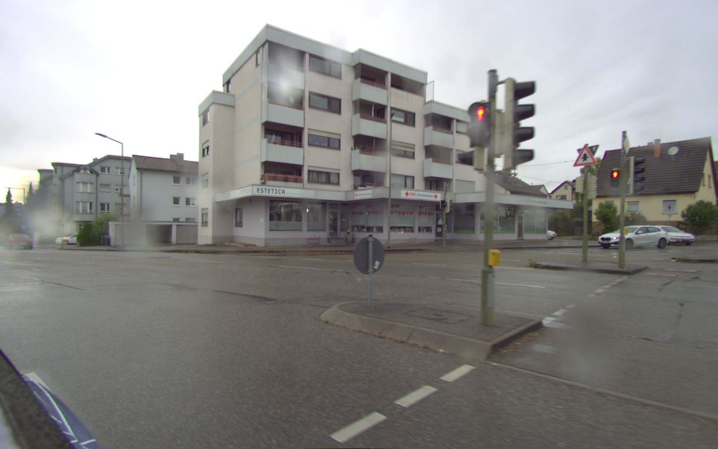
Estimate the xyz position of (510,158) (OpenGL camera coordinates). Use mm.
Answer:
(1917, 775, -4559)

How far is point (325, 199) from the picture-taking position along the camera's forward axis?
27.1m

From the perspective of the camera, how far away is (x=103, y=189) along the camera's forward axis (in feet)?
190

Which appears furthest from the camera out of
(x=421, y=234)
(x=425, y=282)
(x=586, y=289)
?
(x=421, y=234)

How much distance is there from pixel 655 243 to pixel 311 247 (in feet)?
73.2

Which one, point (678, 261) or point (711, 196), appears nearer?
point (678, 261)

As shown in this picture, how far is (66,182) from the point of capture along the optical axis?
181 ft

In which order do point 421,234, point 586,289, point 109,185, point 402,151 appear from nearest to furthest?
point 586,289, point 421,234, point 402,151, point 109,185

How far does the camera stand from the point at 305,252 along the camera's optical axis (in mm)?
22360

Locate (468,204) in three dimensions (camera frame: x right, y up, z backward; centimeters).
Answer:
(914, 146, -2967)

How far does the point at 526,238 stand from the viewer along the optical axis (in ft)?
107

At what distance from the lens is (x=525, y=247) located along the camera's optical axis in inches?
960

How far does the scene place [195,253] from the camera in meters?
23.5

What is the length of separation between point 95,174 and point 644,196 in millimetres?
71995

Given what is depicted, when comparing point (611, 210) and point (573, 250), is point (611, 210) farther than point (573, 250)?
Yes

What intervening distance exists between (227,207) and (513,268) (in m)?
25.4

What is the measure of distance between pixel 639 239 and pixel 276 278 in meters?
23.9

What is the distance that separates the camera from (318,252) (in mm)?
22321

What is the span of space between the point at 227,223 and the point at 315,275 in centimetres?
2278

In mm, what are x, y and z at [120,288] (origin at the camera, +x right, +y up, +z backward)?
(-5768, -1579, -9250)

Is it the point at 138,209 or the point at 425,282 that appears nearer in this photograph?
the point at 425,282

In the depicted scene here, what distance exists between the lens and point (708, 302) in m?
6.74

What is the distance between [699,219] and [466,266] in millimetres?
33406
